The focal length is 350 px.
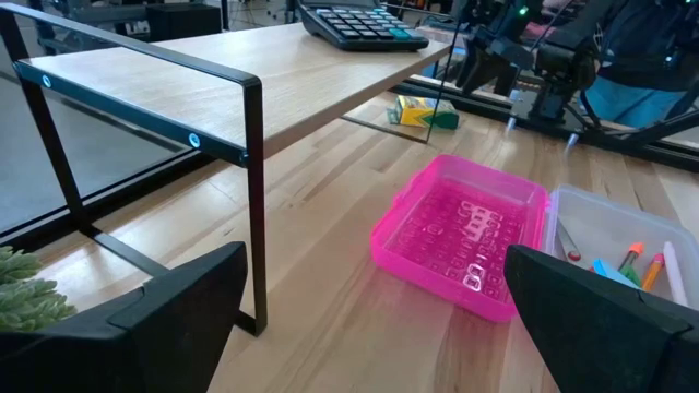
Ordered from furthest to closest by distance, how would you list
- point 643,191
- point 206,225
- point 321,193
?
point 643,191, point 321,193, point 206,225

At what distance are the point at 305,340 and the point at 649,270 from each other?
323 millimetres

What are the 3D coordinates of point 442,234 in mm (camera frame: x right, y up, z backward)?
(87, -33, -342)

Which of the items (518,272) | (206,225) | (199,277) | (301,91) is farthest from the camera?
(206,225)

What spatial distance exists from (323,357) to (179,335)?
17.4 centimetres

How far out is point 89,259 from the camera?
0.268 metres

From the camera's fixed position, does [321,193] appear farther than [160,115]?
Yes

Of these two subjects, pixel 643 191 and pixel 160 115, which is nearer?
pixel 160 115

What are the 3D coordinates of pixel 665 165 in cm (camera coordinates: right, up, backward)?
(50.2, 5.5, -55.9)

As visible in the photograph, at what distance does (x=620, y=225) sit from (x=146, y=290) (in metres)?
0.447

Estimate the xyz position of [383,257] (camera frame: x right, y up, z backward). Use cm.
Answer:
(2.6, -4.8, -29.5)

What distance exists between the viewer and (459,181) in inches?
16.87

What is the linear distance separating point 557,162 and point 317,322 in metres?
0.459

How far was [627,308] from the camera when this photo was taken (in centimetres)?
6.7

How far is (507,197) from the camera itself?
0.409m

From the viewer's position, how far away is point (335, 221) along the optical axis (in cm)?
33.7

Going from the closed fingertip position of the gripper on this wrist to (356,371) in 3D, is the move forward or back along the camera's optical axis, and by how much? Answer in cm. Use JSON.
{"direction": "forward", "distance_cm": 11.2}

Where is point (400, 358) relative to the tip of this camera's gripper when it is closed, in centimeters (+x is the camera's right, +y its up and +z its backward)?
(2.1, -8.5, -12.2)

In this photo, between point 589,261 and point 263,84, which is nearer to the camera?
point 263,84

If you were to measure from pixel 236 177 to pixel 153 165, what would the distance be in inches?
3.50

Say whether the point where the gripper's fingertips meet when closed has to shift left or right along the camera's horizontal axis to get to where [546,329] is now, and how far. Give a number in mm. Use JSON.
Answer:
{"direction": "right", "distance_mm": 39}

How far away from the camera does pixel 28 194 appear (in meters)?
0.315

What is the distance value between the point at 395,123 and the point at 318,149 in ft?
0.542

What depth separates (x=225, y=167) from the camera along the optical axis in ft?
1.285

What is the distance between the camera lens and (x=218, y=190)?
1.171 ft

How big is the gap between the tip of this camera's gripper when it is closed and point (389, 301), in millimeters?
169

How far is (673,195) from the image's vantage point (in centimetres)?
48.0
